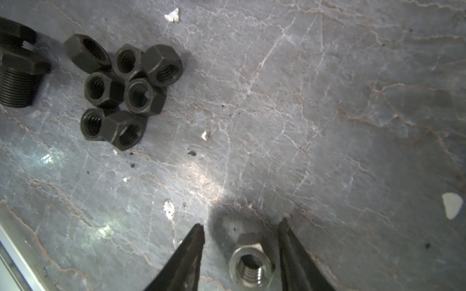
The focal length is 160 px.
**Question:** need to line up on the silver nut at column 251, row 265, how much each way
No need to be exact.
**Answer:** Right: 0.01 m, then down: 0.02 m

